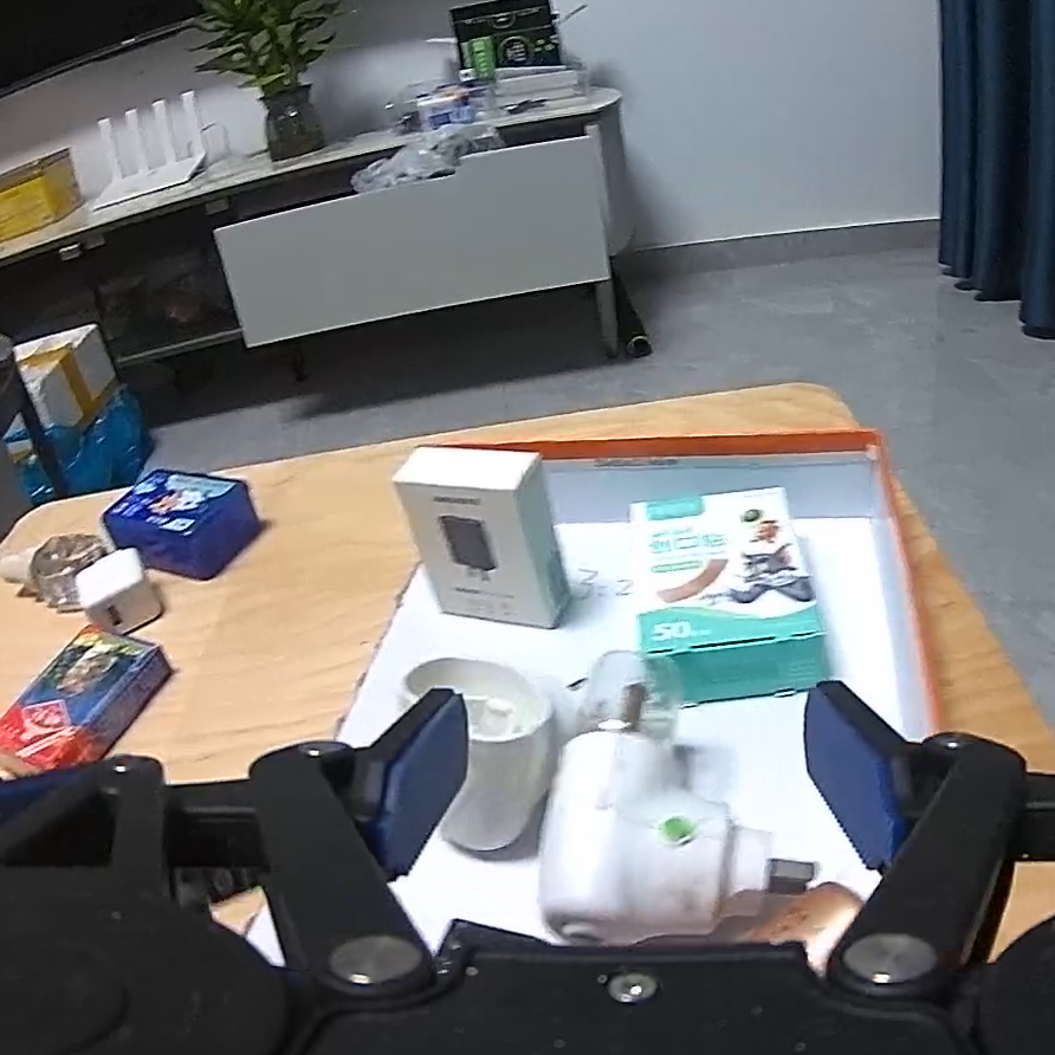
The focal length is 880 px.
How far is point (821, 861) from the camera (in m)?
0.27
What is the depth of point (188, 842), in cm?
8.1
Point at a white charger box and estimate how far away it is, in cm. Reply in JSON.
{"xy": [479, 513], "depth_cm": 35.4}
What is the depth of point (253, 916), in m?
0.27
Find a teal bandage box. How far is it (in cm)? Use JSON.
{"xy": [722, 578], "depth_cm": 34.9}
